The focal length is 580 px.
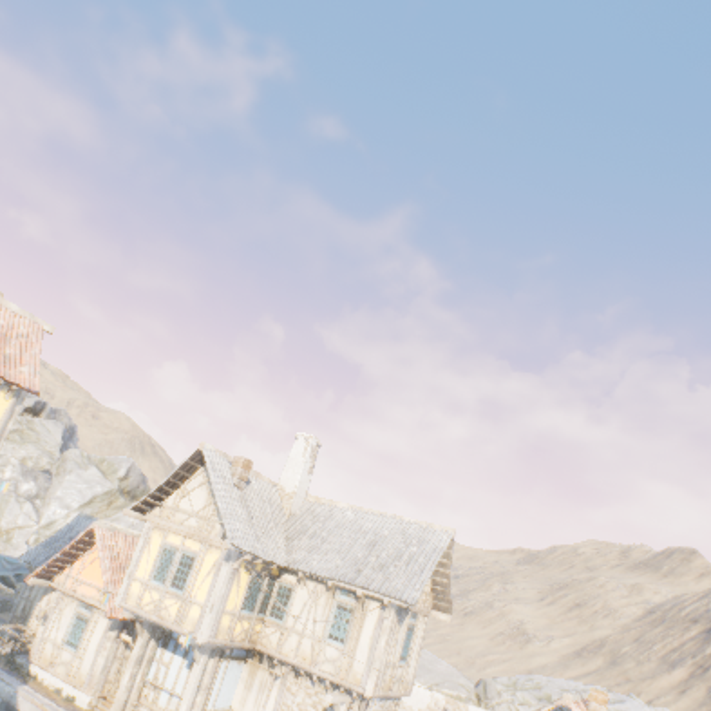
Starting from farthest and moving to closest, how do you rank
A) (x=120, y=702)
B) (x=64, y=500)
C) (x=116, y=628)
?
(x=64, y=500) > (x=116, y=628) > (x=120, y=702)

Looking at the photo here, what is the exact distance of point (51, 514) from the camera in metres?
46.8

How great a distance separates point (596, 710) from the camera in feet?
55.5

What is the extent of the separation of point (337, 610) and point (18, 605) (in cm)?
1762

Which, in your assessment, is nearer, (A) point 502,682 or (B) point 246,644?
(B) point 246,644

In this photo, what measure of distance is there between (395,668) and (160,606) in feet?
27.0

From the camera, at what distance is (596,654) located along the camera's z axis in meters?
76.5

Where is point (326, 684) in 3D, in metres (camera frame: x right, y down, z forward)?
(-0.99, 10.91, 18.01)

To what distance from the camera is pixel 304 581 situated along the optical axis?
64.9 feet

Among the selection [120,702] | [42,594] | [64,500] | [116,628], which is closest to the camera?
[120,702]

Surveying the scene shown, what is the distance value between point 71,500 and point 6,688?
32.6 metres

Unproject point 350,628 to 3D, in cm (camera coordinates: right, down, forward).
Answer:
(-22, 918, 1845)

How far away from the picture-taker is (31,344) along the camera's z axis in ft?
69.3

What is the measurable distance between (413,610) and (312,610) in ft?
11.8

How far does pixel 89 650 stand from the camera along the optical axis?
20.5 metres

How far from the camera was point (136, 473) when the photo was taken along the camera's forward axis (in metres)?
54.8

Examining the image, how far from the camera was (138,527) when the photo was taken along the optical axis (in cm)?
4714

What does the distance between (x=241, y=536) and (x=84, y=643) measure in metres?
9.11

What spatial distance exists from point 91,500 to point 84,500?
0.70 m

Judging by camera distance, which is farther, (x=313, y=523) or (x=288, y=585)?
(x=313, y=523)

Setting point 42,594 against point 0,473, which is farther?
point 0,473

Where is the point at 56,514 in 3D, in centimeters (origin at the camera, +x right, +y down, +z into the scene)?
(-2589, 1396, 4703)

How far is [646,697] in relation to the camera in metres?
59.9
